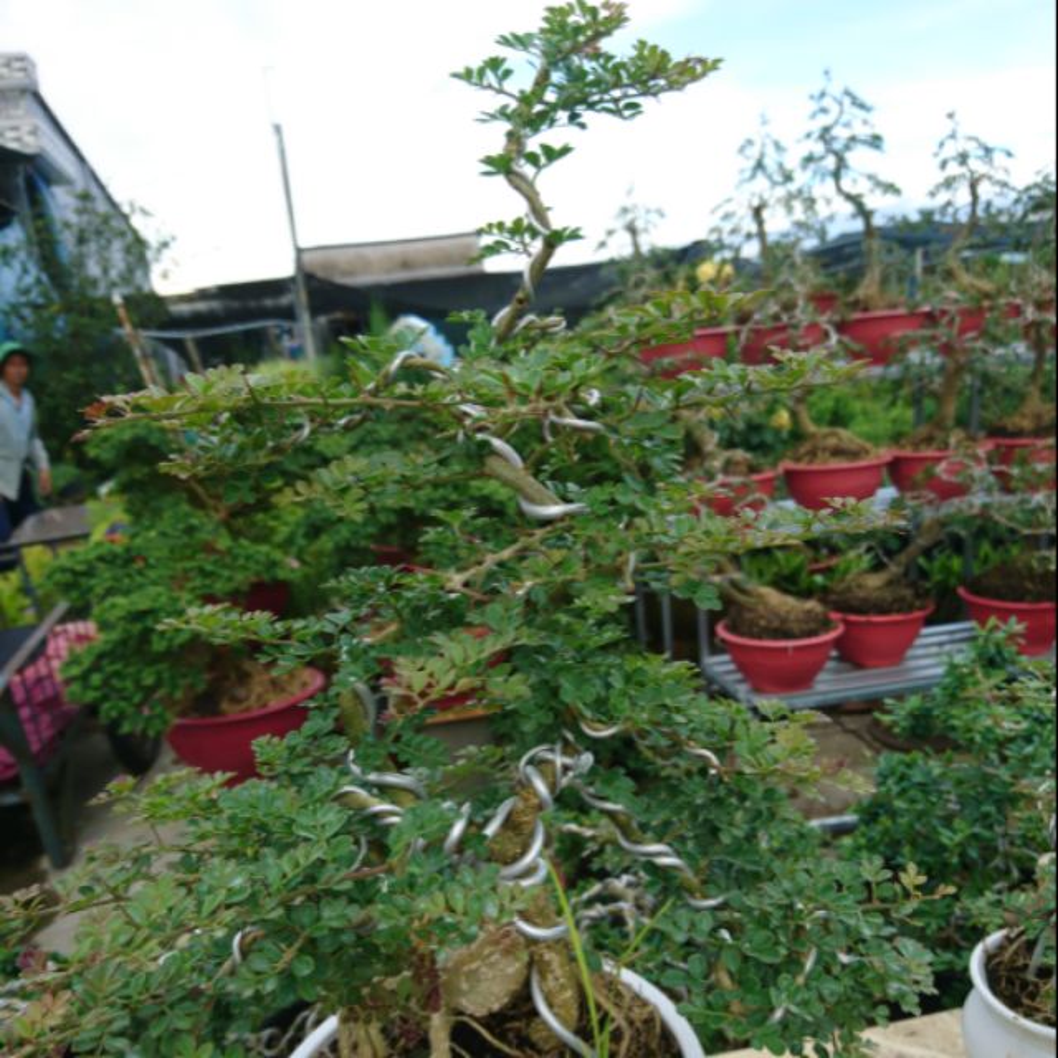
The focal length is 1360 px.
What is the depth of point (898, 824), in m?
1.909
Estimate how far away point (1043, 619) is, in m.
2.790
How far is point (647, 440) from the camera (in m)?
1.348
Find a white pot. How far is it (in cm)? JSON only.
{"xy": [999, 1017], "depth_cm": 150.0}
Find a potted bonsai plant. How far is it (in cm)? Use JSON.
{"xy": [967, 799], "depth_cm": 187.2}
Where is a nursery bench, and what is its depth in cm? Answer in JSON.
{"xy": [850, 675], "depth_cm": 281.3}
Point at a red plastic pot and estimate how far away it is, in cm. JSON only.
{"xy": [240, 733], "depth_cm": 259.3}
